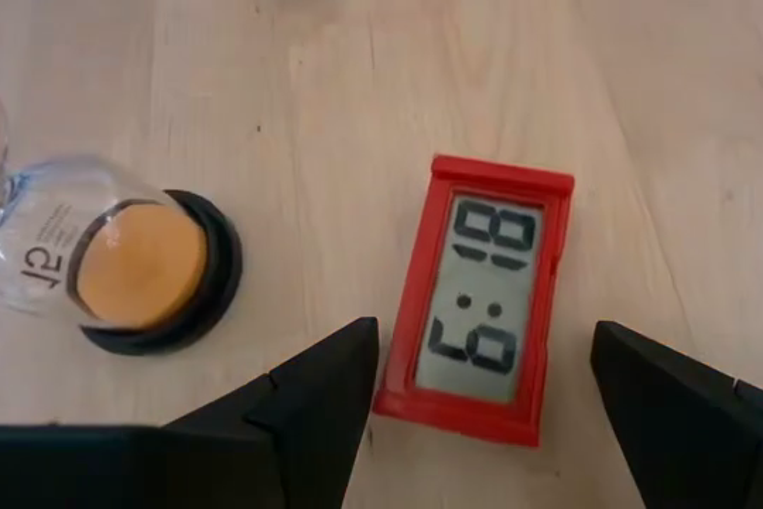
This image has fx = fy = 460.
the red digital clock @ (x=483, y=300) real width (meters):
0.033
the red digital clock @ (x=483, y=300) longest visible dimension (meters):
0.061
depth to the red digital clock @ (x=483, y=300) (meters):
0.103
